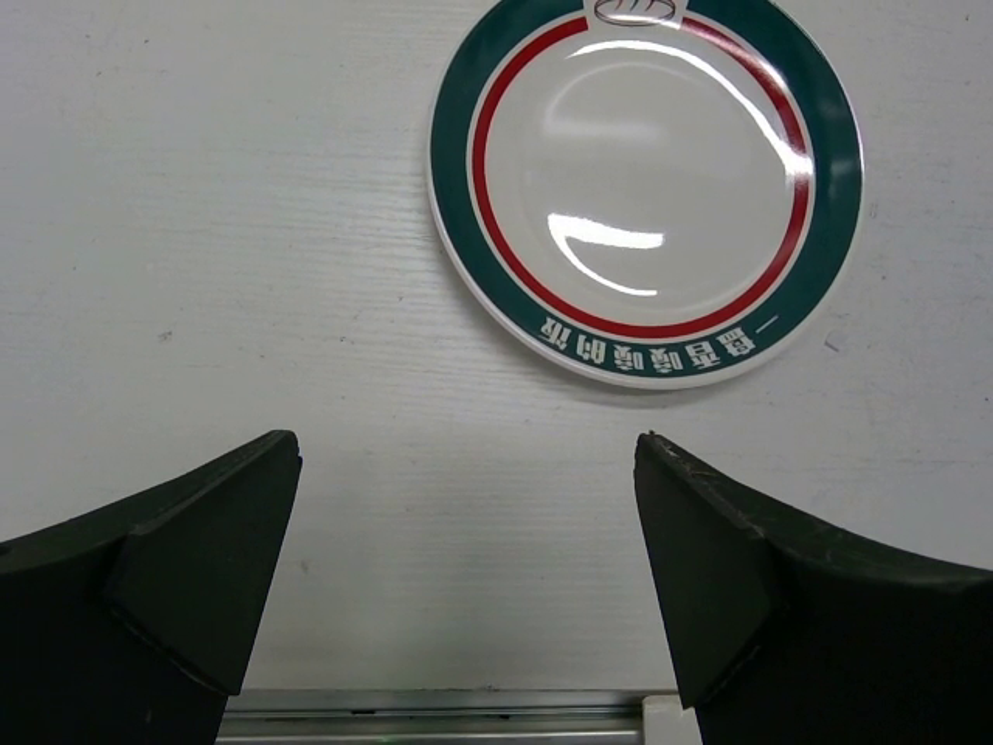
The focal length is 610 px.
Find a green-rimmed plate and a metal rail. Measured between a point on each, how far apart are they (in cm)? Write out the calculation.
Green-rimmed plate: at (644, 187), depth ~ 25.4 cm
Metal rail: at (435, 719), depth ~ 23.3 cm
Gap across the image ~ 22.8 cm
Depth gap = 25.4 - 23.3 = 2.1 cm
Total distance = sqrt(gap across the image**2 + depth gap**2) = sqrt(22.8**2 + 2.1**2) = 22.9 cm
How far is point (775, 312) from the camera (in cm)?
24.4
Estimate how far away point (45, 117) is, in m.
0.239
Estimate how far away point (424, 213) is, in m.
0.247
